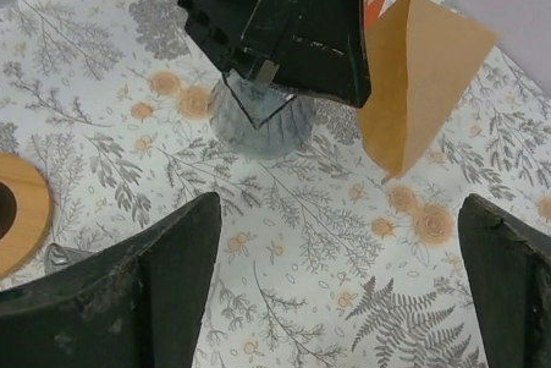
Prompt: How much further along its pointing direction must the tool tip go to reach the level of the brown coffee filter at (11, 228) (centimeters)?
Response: 13.2 cm

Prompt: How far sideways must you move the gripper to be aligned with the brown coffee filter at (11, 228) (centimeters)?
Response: left by 28.8 cm

